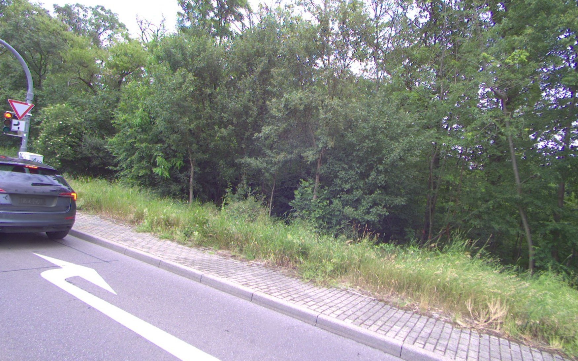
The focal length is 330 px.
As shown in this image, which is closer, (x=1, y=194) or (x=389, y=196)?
(x=1, y=194)

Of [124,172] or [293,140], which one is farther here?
[124,172]

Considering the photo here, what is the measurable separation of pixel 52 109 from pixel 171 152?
7.69 metres

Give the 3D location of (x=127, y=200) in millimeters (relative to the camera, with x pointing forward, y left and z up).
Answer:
(9283, 4530, -554)

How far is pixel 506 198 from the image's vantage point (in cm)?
1015

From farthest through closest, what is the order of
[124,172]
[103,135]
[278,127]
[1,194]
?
[103,135]
[124,172]
[278,127]
[1,194]

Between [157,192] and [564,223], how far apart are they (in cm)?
1462

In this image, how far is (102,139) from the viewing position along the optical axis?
19.1 metres

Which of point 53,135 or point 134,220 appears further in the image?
point 53,135

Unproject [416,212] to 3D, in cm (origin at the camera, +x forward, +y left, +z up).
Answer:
(1278, -507, -122)

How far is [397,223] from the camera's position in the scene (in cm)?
1383

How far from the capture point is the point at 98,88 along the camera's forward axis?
2134 cm

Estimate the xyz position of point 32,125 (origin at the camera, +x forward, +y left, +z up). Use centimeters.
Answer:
(1949, 1491, 308)

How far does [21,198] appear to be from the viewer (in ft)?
18.1

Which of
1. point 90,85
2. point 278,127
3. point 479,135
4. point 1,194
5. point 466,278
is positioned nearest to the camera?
point 466,278

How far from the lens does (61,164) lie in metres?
18.3

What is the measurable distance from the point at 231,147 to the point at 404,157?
8.07 metres

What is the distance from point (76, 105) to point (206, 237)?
1736cm

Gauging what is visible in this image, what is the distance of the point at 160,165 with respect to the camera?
14.5 meters

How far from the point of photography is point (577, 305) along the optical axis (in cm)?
408

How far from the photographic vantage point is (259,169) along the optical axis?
1429 centimetres

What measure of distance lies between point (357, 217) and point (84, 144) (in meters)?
16.2

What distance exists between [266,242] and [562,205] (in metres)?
9.71
